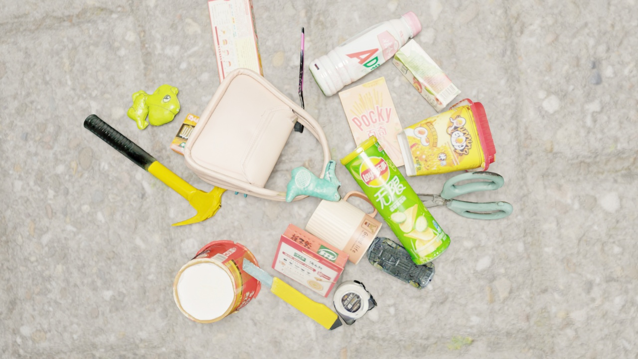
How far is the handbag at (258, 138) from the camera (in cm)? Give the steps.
Edge pixels: (207, 104), (323, 177)
Actual size across the view ~ 23.2 cm
Size in the image = sqrt((323 - 207)**2 + (177 - 104)**2) = 137 px
Focal length ~ 460 px
Distance = focal length * actual size / size in the image = 460 * 23.2 / 137 = 77.9 cm
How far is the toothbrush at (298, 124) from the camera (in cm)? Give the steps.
Edge pixels: (302, 27), (298, 132)
Actual size across the view ~ 18.8 cm
Size in the image = sqrt((302 - 298)**2 + (132 - 27)**2) = 105 px
Distance = focal length * actual size / size in the image = 460 * 18.8 / 105 = 82.4 cm
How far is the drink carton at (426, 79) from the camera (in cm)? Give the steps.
Edge pixels: (400, 48), (449, 102)
Actual size across the view ~ 12.4 cm
Size in the image = sqrt((449 - 400)**2 + (102 - 48)**2) = 73 px
Distance = focal length * actual size / size in the image = 460 * 12.4 / 73 = 78.1 cm
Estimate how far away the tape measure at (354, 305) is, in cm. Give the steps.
Edge pixels: (338, 315), (368, 291)
Actual size across the view ~ 6.8 cm
Size in the image = sqrt((368 - 338)**2 + (315 - 291)**2) = 38 px
Distance = focal length * actual size / size in the image = 460 * 6.8 / 38 = 82.3 cm
